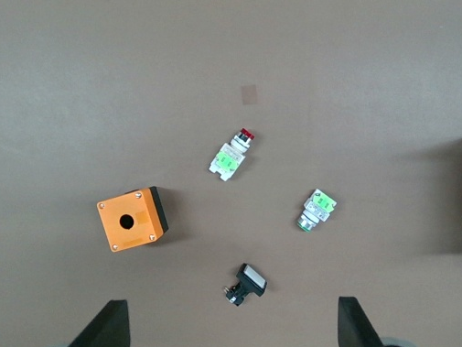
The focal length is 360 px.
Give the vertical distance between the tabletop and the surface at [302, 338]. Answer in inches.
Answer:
0.0 inches
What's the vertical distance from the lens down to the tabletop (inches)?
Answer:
22.1 inches
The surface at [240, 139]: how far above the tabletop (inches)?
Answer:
0.9 inches
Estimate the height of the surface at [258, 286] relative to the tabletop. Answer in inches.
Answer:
1.4 inches
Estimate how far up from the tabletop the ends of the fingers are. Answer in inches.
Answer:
15.9 inches
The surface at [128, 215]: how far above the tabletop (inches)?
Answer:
2.6 inches
